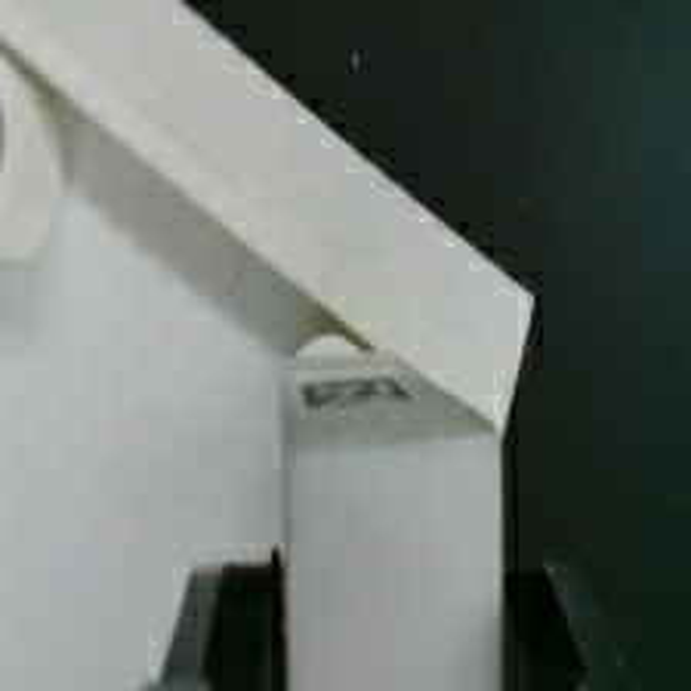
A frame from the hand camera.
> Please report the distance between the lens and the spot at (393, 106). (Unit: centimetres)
16.8
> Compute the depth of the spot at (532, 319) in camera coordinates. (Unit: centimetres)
16.9
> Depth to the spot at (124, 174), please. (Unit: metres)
0.163
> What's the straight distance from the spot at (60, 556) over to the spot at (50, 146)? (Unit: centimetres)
7.5
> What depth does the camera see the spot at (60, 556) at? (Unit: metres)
0.162
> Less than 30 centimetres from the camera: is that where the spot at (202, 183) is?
yes
